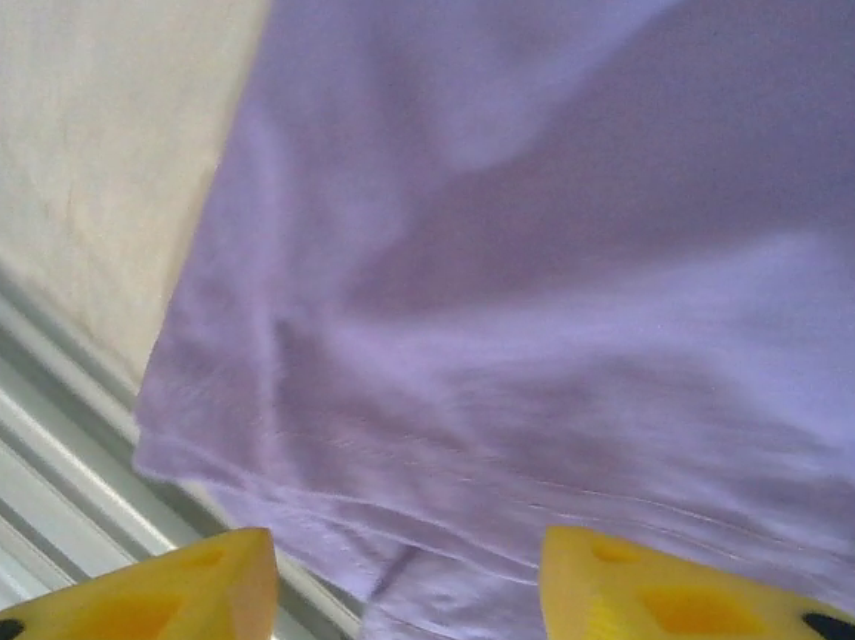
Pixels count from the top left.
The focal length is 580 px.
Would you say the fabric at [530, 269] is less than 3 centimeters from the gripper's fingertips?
Nope
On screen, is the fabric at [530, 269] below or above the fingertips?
Above
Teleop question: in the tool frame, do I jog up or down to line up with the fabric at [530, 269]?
Up
